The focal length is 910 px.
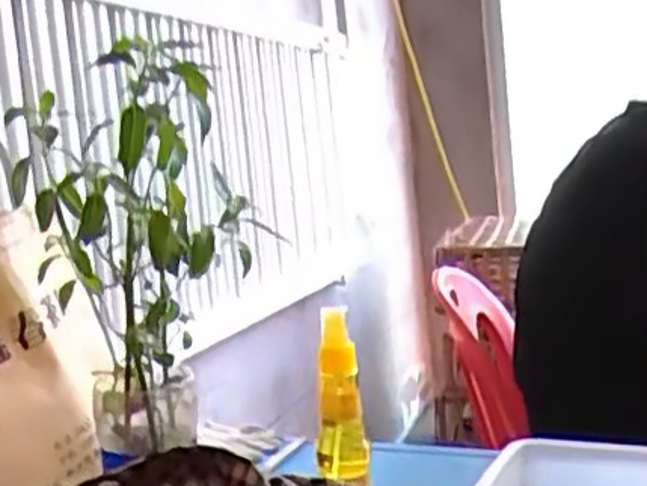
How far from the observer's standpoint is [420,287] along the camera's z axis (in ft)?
5.950

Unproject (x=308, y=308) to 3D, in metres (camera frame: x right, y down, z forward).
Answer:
(-0.024, 0.105, 1.464)

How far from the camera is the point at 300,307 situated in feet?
4.817

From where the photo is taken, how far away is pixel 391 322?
73.63 inches

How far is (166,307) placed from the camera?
618 mm

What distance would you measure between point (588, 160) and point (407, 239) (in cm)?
67.6

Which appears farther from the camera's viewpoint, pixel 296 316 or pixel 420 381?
pixel 420 381

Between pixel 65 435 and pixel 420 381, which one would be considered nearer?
pixel 65 435

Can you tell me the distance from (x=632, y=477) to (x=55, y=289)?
496 millimetres

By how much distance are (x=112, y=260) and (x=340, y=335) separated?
165 millimetres

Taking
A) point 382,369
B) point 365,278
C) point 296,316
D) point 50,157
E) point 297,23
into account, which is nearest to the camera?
point 50,157

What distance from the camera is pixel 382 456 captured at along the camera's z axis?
96.6 cm

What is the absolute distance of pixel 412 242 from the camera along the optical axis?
5.411ft

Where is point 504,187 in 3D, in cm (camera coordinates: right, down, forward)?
(31.5, -9.6, 160.5)

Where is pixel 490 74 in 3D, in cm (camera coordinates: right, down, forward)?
(20.5, -20.6, 112.9)

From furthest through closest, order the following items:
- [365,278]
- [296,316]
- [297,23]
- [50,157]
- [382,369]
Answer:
[382,369]
[365,278]
[296,316]
[297,23]
[50,157]

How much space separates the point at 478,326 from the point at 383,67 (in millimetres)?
436

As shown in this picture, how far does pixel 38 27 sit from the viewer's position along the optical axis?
0.934 m

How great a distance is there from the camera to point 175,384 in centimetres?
62.5

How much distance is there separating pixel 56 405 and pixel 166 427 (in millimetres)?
131

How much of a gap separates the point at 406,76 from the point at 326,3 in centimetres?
24.4

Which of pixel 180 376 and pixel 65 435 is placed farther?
pixel 65 435

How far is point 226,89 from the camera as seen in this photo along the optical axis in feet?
4.511
